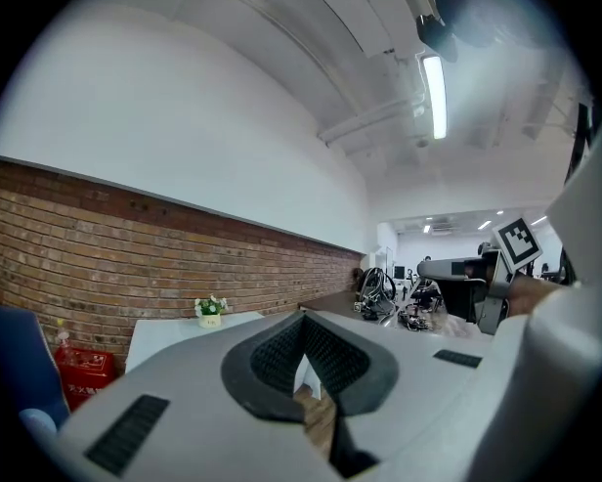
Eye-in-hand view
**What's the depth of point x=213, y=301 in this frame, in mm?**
711

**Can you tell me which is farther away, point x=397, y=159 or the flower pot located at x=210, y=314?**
point x=397, y=159

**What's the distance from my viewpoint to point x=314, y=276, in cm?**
164.6

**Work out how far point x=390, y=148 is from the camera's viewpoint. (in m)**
2.105

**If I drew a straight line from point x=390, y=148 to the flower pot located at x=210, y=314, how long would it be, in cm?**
322.4

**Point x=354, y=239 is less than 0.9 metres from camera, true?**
no

